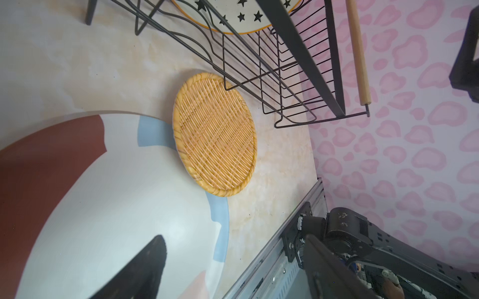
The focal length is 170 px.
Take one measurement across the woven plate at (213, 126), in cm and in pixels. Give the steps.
True size ≈ 17.2 cm
Edge pixels: (201, 73), (228, 195)
Size in pixels = √((228 - 201)² + (195 - 73)²) = 125 px
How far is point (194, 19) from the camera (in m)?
0.275
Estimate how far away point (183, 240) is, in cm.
21.3
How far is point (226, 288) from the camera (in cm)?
25.6
